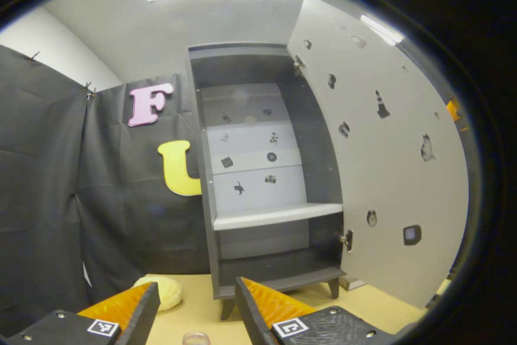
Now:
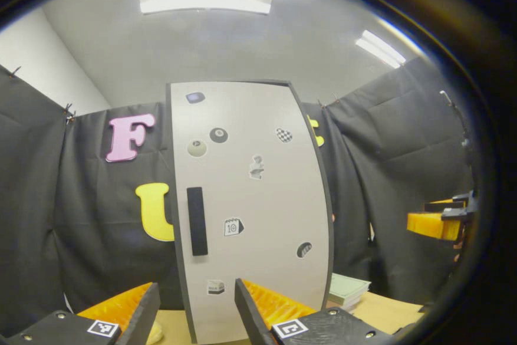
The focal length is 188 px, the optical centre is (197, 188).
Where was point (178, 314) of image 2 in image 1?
[199, 277]
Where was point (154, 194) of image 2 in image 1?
[176, 151]
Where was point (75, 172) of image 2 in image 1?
[98, 138]
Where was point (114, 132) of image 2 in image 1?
[135, 100]
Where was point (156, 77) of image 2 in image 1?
[170, 56]
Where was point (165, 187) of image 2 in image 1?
[186, 144]
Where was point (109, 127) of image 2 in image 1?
[130, 96]
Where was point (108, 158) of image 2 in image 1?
[130, 123]
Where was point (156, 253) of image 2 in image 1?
[179, 210]
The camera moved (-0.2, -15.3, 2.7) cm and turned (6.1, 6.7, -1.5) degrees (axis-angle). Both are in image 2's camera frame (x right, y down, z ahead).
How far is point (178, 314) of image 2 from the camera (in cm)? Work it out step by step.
Match in image 1: (199, 277)
Lens distortion: too large to triangulate
Estimated depth ≈ 76.9 cm
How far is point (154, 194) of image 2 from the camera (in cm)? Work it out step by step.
Match in image 1: (176, 151)
Lens distortion: too large to triangulate
Estimated depth ≈ 91.7 cm
